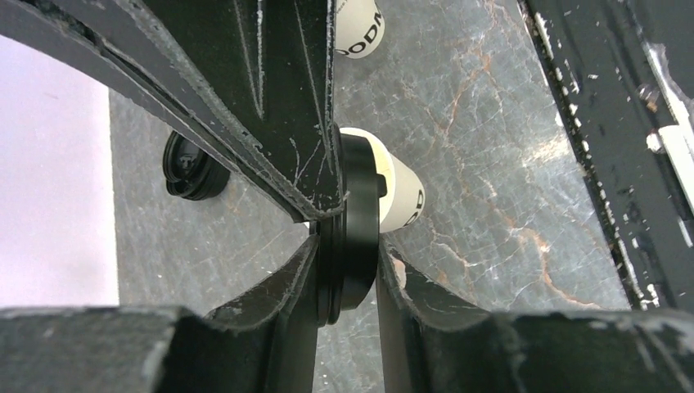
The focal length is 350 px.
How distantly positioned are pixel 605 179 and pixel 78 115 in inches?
32.49

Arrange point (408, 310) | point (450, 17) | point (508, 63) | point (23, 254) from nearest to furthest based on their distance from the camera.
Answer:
point (408, 310), point (508, 63), point (450, 17), point (23, 254)

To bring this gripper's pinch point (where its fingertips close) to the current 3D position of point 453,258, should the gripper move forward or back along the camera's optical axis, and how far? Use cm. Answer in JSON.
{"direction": "forward", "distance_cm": 18.2}

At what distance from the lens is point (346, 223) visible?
4.96 inches

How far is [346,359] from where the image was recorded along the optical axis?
0.376 meters

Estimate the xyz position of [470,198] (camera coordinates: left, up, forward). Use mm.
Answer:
(-109, -1, 329)

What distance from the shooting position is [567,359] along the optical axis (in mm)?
31

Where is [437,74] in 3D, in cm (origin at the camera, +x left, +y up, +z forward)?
(-8.6, 12.5, 35.7)

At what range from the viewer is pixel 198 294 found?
0.505m

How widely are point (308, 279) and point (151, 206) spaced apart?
22.87 inches

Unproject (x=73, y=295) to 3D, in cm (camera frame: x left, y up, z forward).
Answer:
(46.1, -16.2, 57.7)

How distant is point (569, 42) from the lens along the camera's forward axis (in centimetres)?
29.9

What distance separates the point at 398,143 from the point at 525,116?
121 mm

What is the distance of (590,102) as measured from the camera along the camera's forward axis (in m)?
0.288

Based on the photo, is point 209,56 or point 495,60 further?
point 495,60

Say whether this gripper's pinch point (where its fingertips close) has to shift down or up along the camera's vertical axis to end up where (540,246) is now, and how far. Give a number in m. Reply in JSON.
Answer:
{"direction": "down", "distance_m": 0.023}

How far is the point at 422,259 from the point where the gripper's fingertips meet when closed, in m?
0.213

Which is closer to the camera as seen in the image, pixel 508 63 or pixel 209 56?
pixel 209 56

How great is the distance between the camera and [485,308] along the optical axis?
1.027 ft

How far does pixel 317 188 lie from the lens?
10.6cm

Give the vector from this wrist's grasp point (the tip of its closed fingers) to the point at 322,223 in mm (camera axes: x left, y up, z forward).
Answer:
(9, 9, -23)

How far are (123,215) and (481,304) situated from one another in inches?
24.03

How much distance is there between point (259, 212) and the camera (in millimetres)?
460

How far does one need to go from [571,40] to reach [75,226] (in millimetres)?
758

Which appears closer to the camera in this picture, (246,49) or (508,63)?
(246,49)

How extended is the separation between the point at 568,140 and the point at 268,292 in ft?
0.976

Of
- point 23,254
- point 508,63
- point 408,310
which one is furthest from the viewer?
point 23,254
